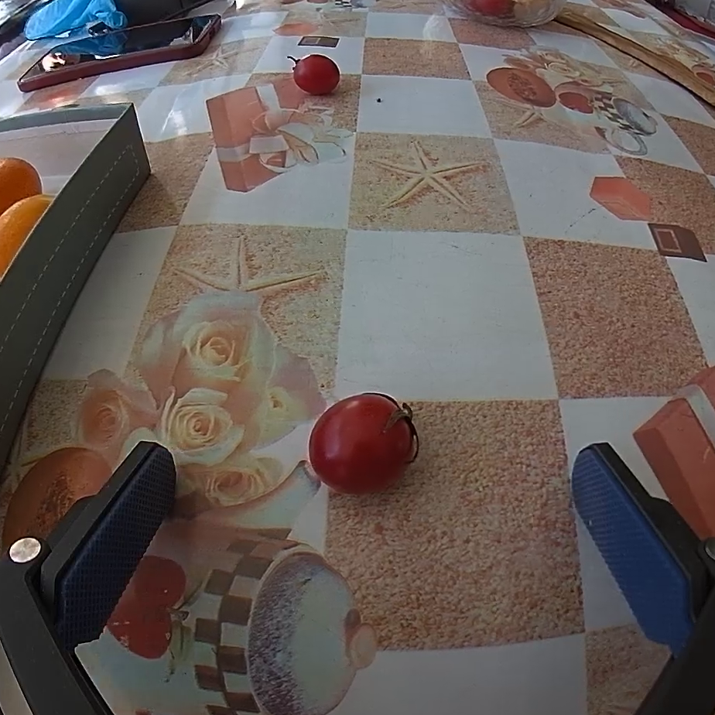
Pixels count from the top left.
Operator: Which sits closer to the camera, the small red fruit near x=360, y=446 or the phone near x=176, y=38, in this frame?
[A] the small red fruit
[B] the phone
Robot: [A] the small red fruit
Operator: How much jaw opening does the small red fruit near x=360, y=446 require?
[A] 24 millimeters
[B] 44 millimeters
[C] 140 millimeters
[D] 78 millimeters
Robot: [A] 24 millimeters
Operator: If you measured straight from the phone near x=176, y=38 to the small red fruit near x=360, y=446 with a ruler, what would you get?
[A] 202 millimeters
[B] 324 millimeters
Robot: [B] 324 millimeters
